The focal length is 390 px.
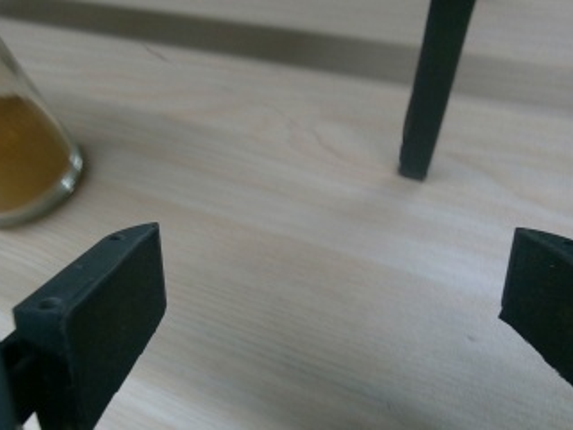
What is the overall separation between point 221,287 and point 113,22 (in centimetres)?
26.6

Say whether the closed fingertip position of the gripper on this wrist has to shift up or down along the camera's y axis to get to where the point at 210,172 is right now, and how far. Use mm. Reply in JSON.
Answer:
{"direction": "up", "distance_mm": 31}

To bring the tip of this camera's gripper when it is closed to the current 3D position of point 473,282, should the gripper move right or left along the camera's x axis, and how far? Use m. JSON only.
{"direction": "right", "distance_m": 0.069}

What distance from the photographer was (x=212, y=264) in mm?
180

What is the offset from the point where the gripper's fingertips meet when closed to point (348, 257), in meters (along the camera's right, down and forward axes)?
(0.016, 0.011, 0.065)

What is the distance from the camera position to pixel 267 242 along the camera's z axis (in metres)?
0.184

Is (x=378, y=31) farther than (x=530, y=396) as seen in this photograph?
Yes

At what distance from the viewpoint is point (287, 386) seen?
14.6cm

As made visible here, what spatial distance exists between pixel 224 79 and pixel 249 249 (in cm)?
13.4

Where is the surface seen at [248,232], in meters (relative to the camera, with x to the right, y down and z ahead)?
(-0.018, 0.008, 0.189)

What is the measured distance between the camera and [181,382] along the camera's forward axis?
0.490ft

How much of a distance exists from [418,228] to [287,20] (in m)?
0.200

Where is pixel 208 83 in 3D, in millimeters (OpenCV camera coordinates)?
(-52, -88, 260)

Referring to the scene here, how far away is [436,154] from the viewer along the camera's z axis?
8.19 inches

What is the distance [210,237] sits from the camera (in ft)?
0.618

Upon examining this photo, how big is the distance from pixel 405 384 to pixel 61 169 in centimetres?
19.2

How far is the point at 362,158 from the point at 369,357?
0.346 ft

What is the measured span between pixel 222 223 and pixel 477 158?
0.453 ft

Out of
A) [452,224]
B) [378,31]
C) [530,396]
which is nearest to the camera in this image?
[530,396]

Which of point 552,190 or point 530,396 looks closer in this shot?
point 530,396

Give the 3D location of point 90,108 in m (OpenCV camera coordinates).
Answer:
(-0.128, -0.070, 0.256)

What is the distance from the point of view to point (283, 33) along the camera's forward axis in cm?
28.5

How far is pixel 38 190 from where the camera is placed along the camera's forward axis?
19.5 cm

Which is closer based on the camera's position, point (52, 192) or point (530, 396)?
point (530, 396)

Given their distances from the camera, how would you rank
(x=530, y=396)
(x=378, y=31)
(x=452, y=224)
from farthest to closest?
(x=378, y=31) > (x=452, y=224) > (x=530, y=396)

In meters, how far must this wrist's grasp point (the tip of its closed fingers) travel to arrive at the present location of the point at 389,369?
0.067

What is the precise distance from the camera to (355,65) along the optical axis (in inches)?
10.08
